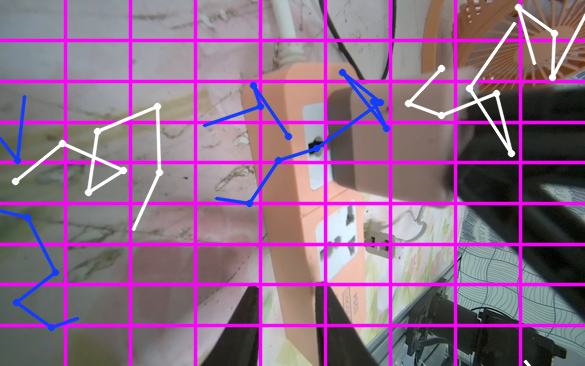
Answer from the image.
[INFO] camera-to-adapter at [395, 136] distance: 6.7 cm
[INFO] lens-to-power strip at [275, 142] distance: 8.5 cm
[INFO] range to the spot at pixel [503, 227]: 5.4 cm
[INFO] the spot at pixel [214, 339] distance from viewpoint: 10.3 cm
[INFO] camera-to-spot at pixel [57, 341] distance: 6.5 cm
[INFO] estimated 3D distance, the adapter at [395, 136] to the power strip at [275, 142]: 4.4 cm
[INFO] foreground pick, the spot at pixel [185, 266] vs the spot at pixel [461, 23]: the spot at pixel [185, 266]
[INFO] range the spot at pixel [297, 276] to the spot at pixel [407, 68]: 21.3 cm
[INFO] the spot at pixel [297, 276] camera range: 10.3 cm
